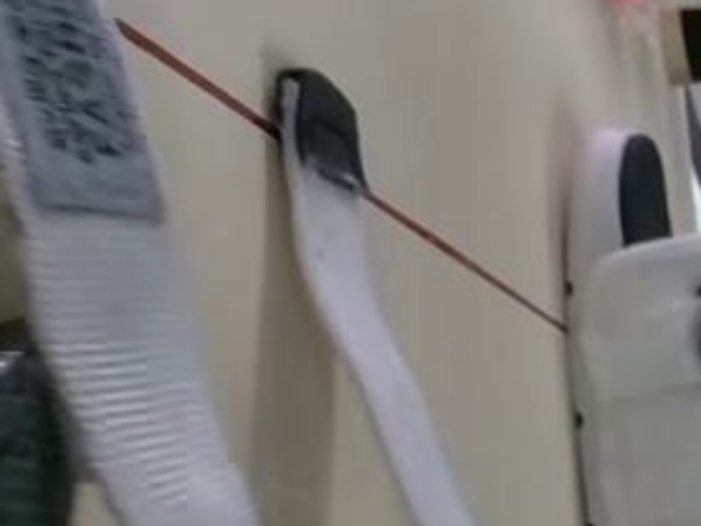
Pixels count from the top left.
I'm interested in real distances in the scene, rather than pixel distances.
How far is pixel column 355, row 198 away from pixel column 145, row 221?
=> 7.2 cm
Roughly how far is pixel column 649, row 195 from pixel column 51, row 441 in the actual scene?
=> 28.5 cm
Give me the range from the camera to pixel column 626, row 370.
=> 29.7 cm
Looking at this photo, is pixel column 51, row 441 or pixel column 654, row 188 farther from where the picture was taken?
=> pixel column 654, row 188
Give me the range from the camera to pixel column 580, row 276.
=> 30.6 cm
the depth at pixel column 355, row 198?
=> 16.1 cm
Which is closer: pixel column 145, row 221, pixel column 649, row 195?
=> pixel column 145, row 221
